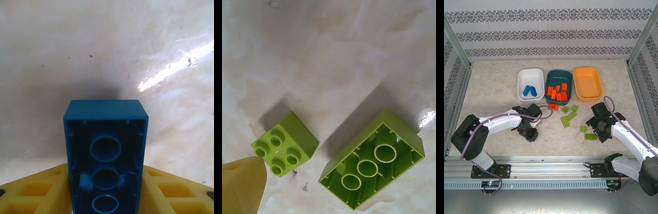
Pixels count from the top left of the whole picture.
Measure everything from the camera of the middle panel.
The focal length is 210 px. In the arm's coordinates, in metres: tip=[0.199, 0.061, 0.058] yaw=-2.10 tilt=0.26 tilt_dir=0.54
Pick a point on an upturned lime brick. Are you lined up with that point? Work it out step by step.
Upturned lime brick: at (372, 166)
Where the gripper would land: (366, 123)
Error right in the image ≈ 0.005 m
Error up in the image ≈ -0.028 m
Image right, in the arm's axes = (cos(yaw), sin(yaw)) = (cos(-2.10), sin(-2.10)) = (-0.505, -0.863)
Image up, in the arm's axes = (-sin(yaw), cos(yaw)) = (0.863, -0.505)
Move = error right × image right + error up × image up = 0.005 × (-0.505, -0.863) + (-0.028) × (0.863, -0.505) = (-0.027, 0.010) m
Target = tip + move = (0.199, 0.061) + (-0.027, 0.010) = (0.172, 0.071) m
Distance to move = √((-0.027)² + 0.010²) = 0.029 m
Lined up (within 0.02 m)? 0.029 ≥ 0.02, so no
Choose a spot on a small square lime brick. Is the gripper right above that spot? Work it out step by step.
Small square lime brick: at (284, 150)
Where the gripper would land: (366, 123)
Error right in the image ≈ -0.052 m
Error up in the image ≈ -0.021 m
Image right, in the arm's axes = (cos(yaw), sin(yaw)) = (cos(-2.10), sin(-2.10)) = (-0.505, -0.863)
Image up, in the arm's axes = (-sin(yaw), cos(yaw)) = (0.863, -0.505)
Move = error right × image right + error up × image up = -0.052 × (-0.505, -0.863) + (-0.021) × (0.863, -0.505) = (0.008, 0.055) m
Target = tip + move = (0.199, 0.061) + (0.008, 0.055) = (0.207, 0.116) m
Distance to move = √(0.008² + 0.055²) = 0.056 m
Lined up (within 0.02 m)? 0.056 ≥ 0.02, so no
